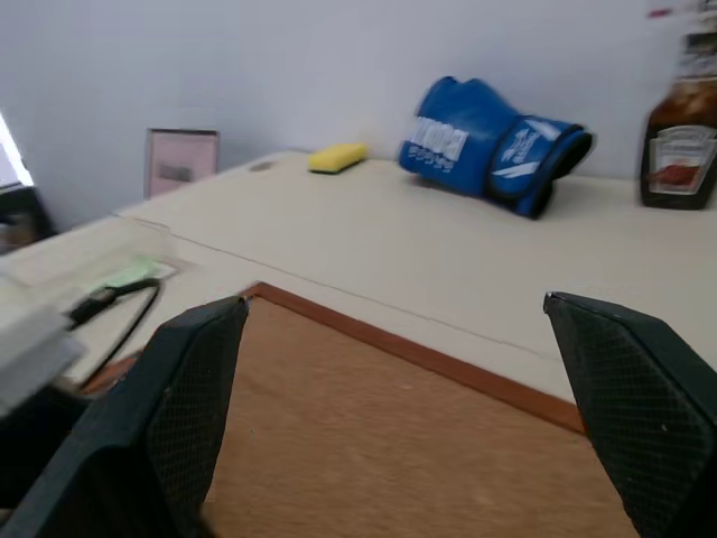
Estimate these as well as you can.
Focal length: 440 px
Going by depth from the camera, is point (505, 499) the nearer one relative to point (178, 476)?
no

For this image, determine the depth of point (315, 483). Use centimetres.
22.4 centimetres

What's the as-the-crow-flies distance from point (505, 499) to point (178, 476)? Use centimetres.
18.5 centimetres

What's the distance to point (518, 464) from the camera position? Use centimetres.
21.8 centimetres

Is the camera more than 32 centimetres away from point (430, 481)?
no

How far back from the lens is point (198, 400)? Use centimetres.
7.1 centimetres

40 centimetres — is point (234, 495) closer than that to the camera?
yes

